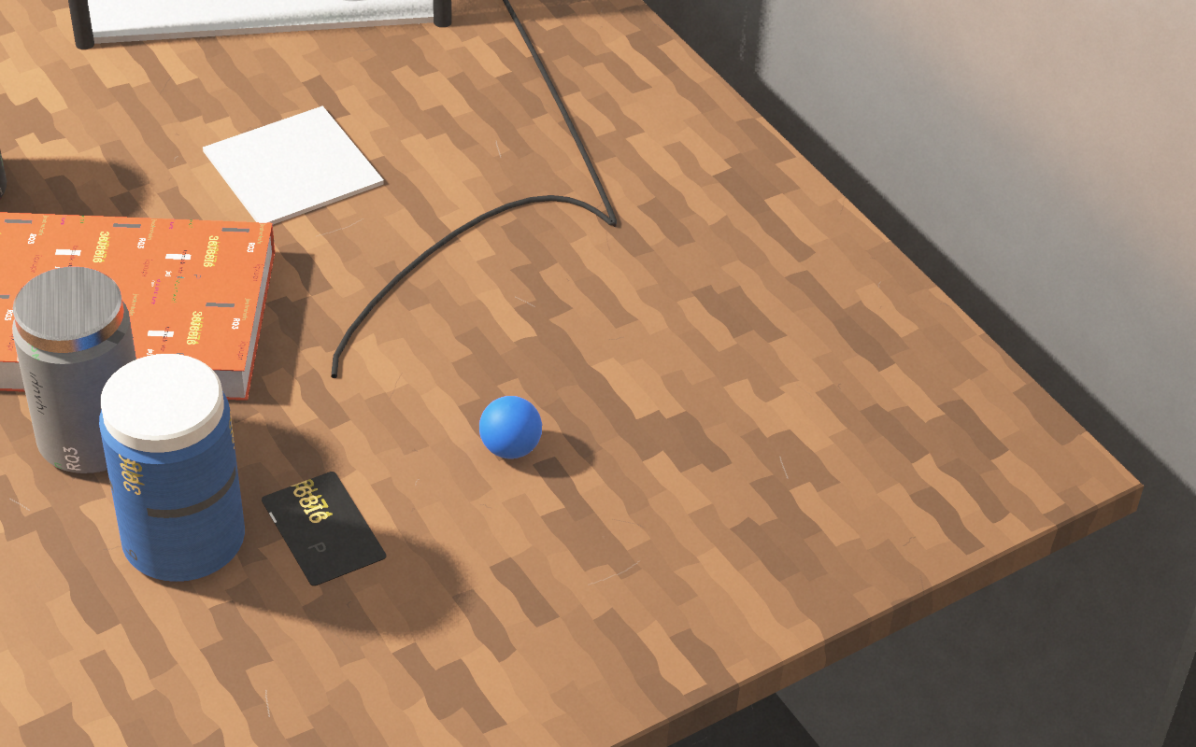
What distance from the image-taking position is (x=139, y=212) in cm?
171.5

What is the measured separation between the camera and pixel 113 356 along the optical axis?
1.46 meters

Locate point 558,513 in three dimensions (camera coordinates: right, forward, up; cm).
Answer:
(-2.7, 151.7, -9.3)

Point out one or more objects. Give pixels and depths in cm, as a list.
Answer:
- jar [172,467]: 138.3 cm

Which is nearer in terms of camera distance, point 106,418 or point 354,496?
point 106,418

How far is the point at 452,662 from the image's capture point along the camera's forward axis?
142.8cm

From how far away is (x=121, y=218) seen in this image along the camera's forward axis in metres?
1.67

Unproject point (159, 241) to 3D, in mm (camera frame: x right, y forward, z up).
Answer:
(-318, 1650, 96)

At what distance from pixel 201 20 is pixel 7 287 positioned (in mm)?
362

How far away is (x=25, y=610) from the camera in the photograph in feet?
4.75

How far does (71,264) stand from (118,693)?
36.6 cm

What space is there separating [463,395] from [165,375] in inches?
10.05

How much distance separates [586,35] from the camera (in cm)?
188.5

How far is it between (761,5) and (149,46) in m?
0.51

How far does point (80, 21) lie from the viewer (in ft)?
6.01

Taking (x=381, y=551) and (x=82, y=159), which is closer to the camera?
(x=381, y=551)

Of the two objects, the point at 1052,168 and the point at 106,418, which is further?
the point at 1052,168

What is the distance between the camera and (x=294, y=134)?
1778 mm
